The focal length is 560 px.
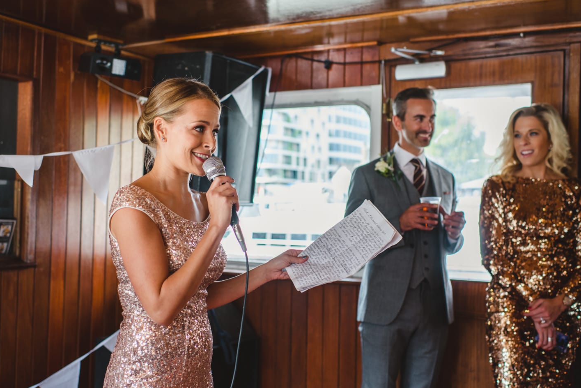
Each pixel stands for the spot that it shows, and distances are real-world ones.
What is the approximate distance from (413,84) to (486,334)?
4.74 ft

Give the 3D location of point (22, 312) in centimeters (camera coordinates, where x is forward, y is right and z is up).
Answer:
(297, -144, -64)

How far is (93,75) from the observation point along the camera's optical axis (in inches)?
131

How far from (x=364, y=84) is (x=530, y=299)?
1.55 m

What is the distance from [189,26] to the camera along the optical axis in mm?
3029

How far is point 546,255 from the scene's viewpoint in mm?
2425

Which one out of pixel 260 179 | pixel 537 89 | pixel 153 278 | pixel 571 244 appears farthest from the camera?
pixel 260 179

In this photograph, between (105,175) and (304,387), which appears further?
(304,387)

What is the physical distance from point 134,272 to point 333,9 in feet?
6.10

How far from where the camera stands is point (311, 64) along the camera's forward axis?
3483 millimetres

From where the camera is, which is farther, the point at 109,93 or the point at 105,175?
the point at 109,93

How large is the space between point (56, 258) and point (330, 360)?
5.55ft

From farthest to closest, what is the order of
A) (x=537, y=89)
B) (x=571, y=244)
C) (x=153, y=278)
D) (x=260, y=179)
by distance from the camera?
(x=260, y=179) > (x=537, y=89) > (x=571, y=244) > (x=153, y=278)

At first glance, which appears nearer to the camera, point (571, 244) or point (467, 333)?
point (571, 244)

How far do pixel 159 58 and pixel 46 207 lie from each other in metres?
1.05

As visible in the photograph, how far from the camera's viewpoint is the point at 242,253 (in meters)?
3.66

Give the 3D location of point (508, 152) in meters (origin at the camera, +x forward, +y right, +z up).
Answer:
(2.70, 1.03, 0.20)

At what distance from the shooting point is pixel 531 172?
262cm

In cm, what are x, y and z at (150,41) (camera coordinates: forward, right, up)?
(332, -83, 90)

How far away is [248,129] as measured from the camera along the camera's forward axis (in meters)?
3.30

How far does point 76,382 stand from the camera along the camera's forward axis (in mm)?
3018

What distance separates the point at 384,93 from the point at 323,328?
142 cm

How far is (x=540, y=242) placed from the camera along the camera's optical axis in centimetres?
243
